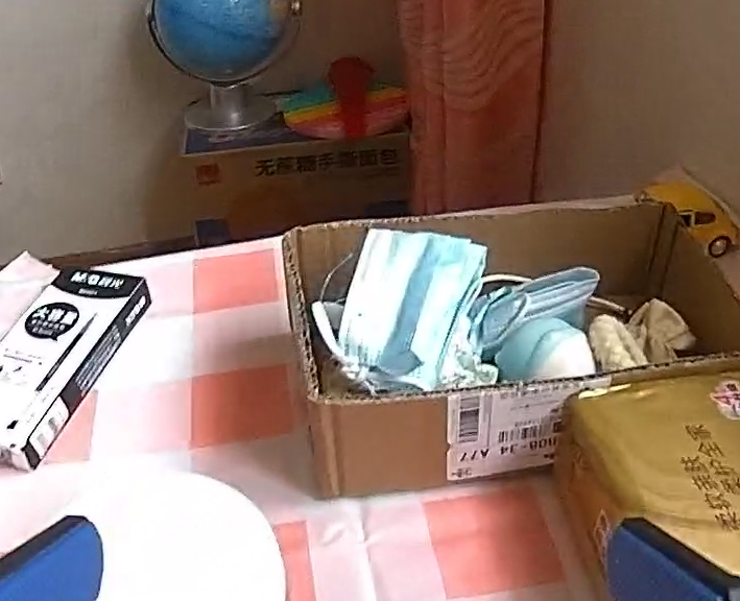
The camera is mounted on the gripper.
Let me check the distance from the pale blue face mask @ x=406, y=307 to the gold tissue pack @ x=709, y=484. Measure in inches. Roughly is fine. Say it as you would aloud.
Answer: Six inches.
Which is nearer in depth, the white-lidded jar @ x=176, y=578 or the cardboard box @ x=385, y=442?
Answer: The white-lidded jar.
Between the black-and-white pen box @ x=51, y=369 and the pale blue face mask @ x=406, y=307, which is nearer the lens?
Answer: The pale blue face mask.
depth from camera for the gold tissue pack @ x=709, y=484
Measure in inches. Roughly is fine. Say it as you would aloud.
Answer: Eleven inches.
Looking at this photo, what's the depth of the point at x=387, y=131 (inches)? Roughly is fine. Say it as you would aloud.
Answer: Forty-three inches.
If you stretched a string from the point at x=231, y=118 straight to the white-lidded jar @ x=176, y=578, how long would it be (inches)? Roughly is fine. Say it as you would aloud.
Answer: Thirty-nine inches.
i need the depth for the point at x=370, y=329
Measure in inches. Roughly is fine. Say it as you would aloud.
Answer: Fourteen inches.
